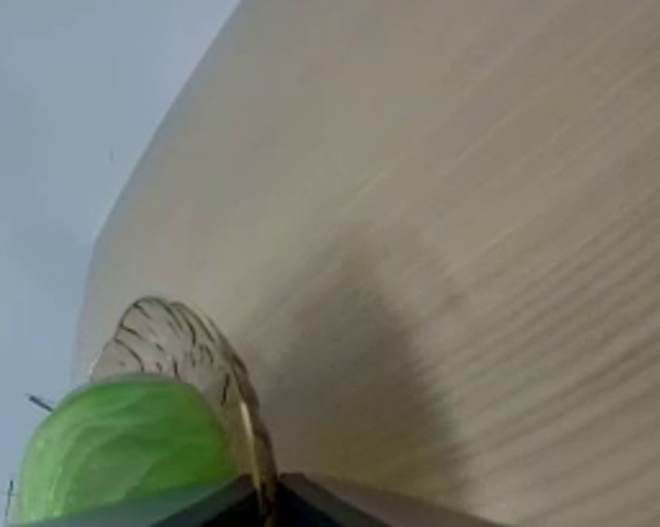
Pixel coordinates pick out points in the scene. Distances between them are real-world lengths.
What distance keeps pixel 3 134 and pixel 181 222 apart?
0.565 meters

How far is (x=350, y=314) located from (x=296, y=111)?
0.578ft

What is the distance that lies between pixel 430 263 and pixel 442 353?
3.6 cm

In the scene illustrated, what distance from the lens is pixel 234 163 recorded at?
1.088 feet

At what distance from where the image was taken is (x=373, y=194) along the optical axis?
0.616 feet

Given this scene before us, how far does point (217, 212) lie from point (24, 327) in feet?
3.477

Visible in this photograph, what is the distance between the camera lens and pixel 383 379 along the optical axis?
14.6 cm

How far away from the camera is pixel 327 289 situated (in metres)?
0.187

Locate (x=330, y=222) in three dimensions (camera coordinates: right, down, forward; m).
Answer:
(0.000, -0.022, 0.205)

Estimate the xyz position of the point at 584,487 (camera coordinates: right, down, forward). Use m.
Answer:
(0.069, 0.056, 0.086)

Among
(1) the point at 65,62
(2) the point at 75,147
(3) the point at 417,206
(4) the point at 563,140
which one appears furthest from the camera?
(2) the point at 75,147

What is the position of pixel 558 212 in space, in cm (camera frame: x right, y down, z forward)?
(7.4, -1.7, 12.0)

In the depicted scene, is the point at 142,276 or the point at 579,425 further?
the point at 142,276

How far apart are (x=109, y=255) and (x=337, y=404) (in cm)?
62.9

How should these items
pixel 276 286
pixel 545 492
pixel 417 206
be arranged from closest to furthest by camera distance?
pixel 545 492
pixel 417 206
pixel 276 286

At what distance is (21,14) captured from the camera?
1.543 ft

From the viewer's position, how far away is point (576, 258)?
0.365ft

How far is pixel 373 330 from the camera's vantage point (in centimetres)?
15.8

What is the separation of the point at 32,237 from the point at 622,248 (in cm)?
104.2

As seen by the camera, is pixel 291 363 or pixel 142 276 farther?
pixel 142 276

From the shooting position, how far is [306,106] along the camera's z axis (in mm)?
272

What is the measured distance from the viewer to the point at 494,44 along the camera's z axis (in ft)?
0.535

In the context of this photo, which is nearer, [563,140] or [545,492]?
[545,492]
